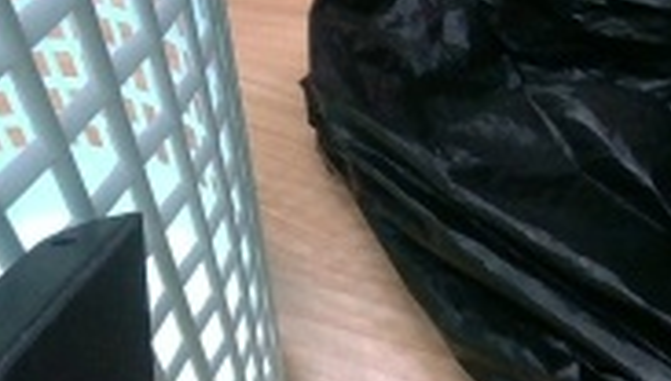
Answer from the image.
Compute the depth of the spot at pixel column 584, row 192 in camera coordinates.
216 millimeters.
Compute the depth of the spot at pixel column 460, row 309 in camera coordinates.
208 millimeters.
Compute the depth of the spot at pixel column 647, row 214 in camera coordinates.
210 millimeters.
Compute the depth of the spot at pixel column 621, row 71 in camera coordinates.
275 millimeters.
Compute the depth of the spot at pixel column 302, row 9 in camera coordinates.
366 millimeters.
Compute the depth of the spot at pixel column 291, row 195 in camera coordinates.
273 millimeters.
